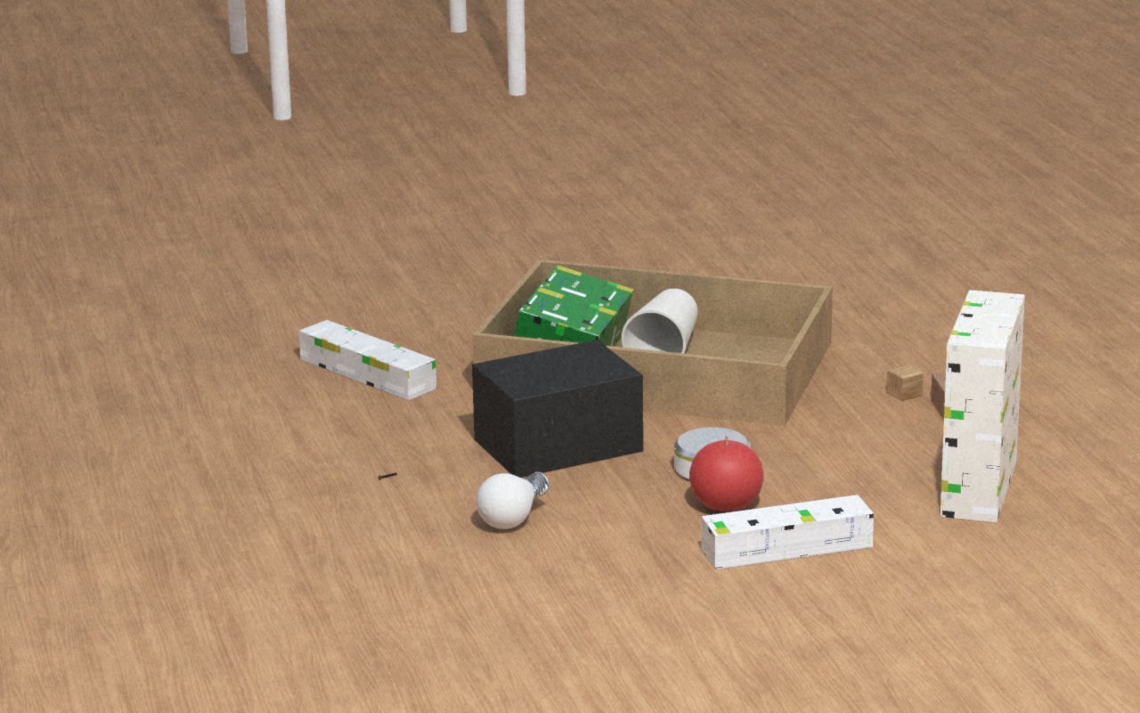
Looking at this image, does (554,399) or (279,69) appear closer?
(554,399)

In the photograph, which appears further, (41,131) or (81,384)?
(41,131)

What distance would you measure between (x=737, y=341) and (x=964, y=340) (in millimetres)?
567

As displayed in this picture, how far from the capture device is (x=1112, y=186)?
156.05 inches

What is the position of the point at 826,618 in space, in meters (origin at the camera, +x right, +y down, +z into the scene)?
(0.257, 0.262, 2.784)

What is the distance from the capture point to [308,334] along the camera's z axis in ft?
11.144

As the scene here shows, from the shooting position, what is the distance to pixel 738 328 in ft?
11.374

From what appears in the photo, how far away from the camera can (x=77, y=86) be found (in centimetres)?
449.6

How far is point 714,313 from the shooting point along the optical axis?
3.468m

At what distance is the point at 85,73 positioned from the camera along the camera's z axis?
4.560 m

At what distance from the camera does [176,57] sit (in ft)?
15.211

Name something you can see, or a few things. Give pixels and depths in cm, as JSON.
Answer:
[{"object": "box", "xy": [368, 359], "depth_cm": 333.1}]

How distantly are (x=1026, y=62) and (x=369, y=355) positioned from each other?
1623 mm

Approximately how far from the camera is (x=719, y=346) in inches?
135.19

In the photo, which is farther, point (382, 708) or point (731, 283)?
point (731, 283)

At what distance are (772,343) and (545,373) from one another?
42.0 cm

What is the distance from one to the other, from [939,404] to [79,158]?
1525 millimetres

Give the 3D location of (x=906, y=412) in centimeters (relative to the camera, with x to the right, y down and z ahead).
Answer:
(39.3, 6.5, 324.7)
